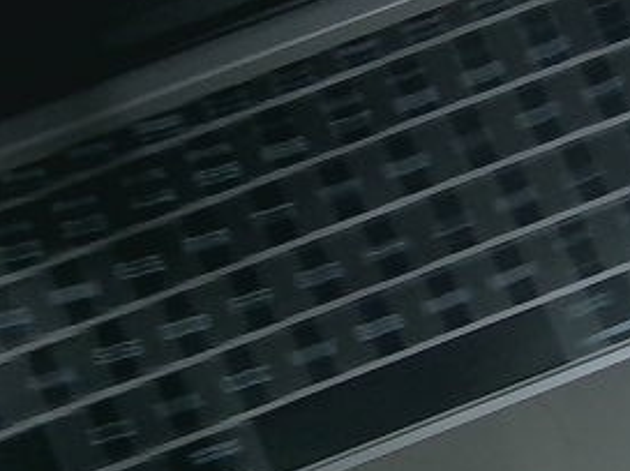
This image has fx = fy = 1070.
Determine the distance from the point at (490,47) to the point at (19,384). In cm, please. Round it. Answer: 15cm
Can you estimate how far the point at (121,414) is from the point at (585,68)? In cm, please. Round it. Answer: 15cm
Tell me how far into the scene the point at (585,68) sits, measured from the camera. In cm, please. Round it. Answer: 29cm
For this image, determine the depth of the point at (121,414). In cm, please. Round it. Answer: 28cm
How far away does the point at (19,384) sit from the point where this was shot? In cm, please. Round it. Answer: 28cm
